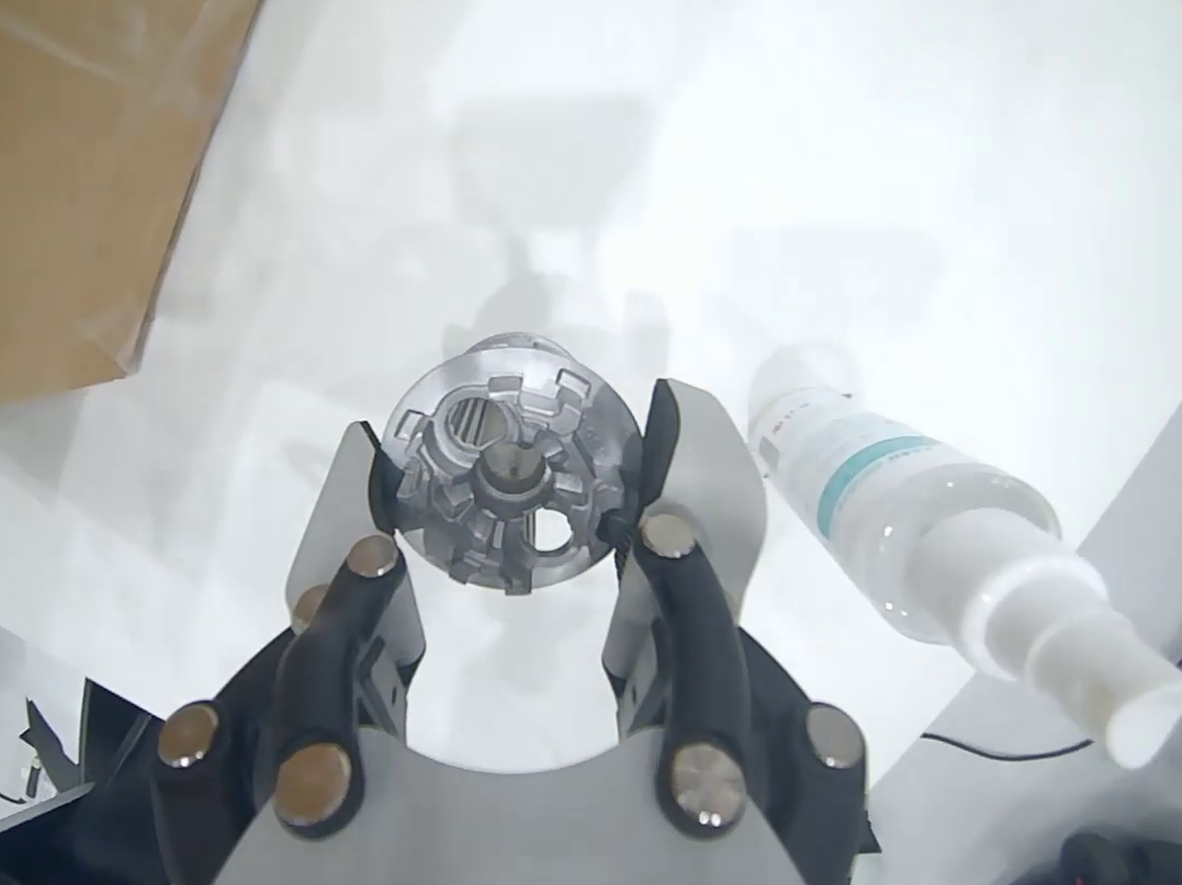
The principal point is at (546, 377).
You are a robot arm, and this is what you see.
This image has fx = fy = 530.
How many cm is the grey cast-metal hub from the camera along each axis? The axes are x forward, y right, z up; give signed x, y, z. [11.2, -0.6, -0.9]
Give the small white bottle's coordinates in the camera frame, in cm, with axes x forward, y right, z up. [9.8, 7.9, -2.9]
